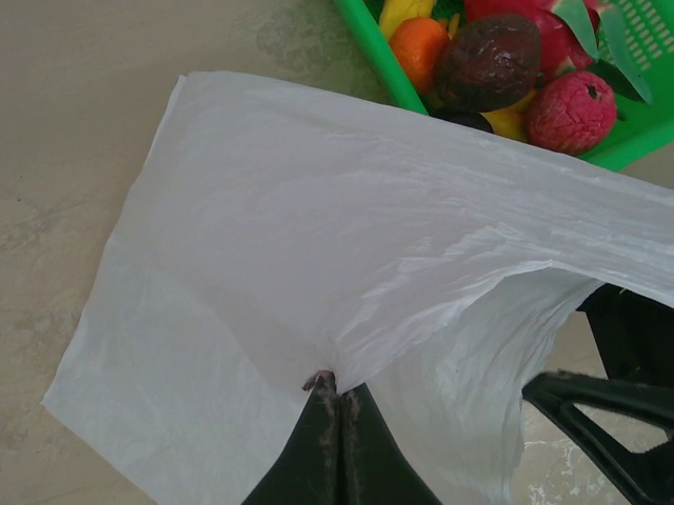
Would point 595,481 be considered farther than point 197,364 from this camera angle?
Yes

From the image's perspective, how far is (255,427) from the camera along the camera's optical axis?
0.319 metres

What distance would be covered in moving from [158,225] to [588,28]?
1.278 ft

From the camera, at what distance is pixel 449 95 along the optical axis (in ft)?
1.077

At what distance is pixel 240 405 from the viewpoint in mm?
325

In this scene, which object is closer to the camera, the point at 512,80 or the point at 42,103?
the point at 512,80

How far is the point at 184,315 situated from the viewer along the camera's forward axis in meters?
0.337

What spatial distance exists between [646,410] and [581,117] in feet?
0.860

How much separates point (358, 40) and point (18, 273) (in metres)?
0.364

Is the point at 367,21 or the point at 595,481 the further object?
the point at 595,481

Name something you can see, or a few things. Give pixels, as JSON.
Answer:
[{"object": "plastic bag", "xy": [316, 230]}]

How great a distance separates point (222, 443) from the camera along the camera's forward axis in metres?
0.332

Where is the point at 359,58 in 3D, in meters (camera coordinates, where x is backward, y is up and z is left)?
(-0.420, 0.197, -0.028)

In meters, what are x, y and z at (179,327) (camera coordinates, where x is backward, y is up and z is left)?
(-0.339, -0.065, 0.127)

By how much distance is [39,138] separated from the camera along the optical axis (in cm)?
38.9

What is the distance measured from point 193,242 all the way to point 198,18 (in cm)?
25.2

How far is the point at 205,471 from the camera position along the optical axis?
33.5cm

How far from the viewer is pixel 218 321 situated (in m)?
0.325
